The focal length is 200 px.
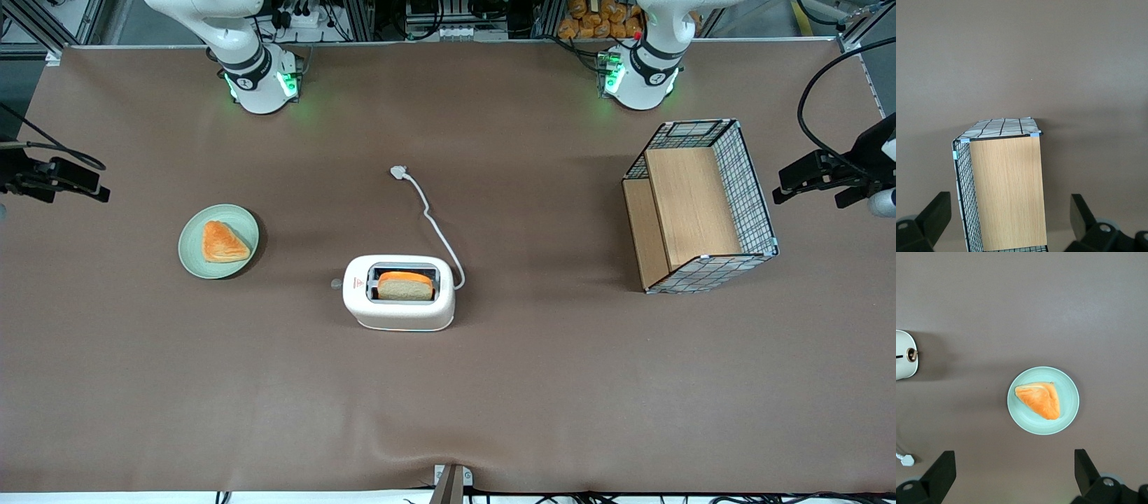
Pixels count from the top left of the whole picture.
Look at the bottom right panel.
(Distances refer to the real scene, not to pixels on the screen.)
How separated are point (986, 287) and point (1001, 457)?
0.50 metres

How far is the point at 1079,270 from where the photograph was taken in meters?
0.51

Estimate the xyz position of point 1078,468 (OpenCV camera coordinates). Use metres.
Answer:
(0.036, 0.058, 0.127)

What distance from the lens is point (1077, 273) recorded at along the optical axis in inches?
20.00

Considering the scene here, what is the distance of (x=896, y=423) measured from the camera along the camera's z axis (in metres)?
0.65

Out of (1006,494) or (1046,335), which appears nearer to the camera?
(1046,335)

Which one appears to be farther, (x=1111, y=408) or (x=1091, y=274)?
(x=1111, y=408)

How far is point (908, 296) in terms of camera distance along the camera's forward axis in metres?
0.57

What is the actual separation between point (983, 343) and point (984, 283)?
0.16 metres

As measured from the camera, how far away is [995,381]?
0.59 metres

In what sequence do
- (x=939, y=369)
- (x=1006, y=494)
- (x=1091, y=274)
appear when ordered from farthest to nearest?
(x=1006, y=494) → (x=939, y=369) → (x=1091, y=274)

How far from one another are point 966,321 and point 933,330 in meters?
0.10

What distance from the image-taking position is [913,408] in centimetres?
63.5

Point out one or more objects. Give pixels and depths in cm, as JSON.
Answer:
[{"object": "brown round knob", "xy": [911, 354], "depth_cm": 55.5}]

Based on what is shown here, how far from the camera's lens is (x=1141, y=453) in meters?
0.58

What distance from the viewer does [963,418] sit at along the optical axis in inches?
24.48

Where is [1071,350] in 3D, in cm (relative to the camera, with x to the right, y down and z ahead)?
(13.6, -7.5, 54.6)

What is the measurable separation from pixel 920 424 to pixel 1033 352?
16.52 inches
